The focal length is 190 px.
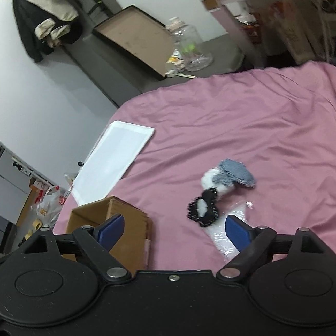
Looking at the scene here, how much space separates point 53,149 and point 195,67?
126.7 cm

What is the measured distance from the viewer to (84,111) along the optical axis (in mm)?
1546

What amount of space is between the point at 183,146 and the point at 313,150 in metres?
0.27

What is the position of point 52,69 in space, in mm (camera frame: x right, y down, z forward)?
(-973, -828, 1242)

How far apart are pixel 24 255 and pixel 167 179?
1.111 feet

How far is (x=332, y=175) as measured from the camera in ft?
0.68

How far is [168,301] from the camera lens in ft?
0.15

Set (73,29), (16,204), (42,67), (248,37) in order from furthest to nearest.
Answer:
(16,204) → (42,67) → (73,29) → (248,37)

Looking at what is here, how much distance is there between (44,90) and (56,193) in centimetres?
86.6

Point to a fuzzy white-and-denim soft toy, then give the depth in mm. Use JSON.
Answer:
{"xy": [220, 185], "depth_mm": 275}

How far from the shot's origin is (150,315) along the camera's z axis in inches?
1.54

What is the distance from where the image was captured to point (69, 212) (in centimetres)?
55.8

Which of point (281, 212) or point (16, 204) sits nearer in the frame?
point (281, 212)

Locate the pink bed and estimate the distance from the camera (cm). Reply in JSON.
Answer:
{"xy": [284, 135], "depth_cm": 28.6}

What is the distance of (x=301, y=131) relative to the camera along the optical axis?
0.896ft

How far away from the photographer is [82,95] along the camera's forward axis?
1506 millimetres

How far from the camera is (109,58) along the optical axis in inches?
28.20

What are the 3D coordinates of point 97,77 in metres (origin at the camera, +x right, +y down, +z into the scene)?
(-0.631, -0.806, 1.502)

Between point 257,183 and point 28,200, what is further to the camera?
point 28,200
